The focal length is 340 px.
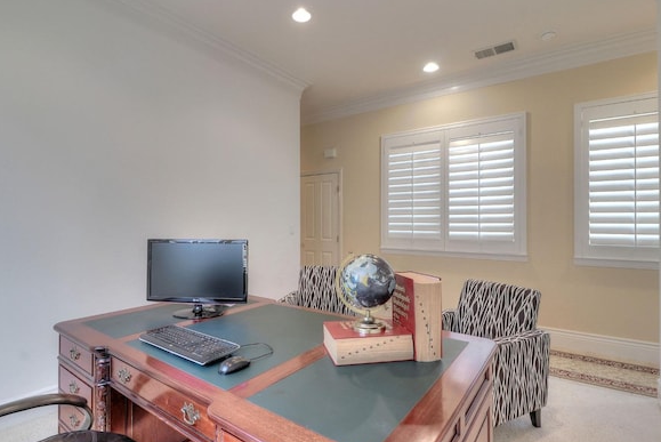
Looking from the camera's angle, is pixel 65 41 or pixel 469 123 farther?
pixel 469 123

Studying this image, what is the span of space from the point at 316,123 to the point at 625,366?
4661 mm

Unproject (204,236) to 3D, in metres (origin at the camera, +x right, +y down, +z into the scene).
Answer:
(-1.19, 0.15, 3.17)

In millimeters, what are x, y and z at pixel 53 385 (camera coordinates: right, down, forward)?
(-1882, 1114, 2251)

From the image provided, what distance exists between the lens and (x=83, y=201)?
238 centimetres

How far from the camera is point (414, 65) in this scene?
3790mm

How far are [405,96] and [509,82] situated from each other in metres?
1.21

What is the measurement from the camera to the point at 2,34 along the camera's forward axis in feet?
6.71

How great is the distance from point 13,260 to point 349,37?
10.3 feet

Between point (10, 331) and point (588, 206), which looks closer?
point (10, 331)

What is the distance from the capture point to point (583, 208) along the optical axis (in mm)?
3403

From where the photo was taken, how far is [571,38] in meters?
3.27

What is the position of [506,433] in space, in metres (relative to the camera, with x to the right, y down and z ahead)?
(1.08, 1.31, 2.12)

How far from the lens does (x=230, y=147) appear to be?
11.2 feet

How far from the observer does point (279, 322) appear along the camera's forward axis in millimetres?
1692

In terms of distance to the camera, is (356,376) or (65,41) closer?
(356,376)

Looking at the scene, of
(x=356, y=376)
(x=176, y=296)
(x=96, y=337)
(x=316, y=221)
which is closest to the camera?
(x=356, y=376)

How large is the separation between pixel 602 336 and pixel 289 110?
409 cm

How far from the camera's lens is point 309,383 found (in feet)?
3.44

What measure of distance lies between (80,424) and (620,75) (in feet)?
15.7

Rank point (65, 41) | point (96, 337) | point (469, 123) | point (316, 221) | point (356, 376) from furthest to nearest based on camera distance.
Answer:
point (316, 221) > point (469, 123) > point (65, 41) > point (96, 337) > point (356, 376)

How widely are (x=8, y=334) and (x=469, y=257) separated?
165 inches

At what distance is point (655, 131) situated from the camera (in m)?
3.11
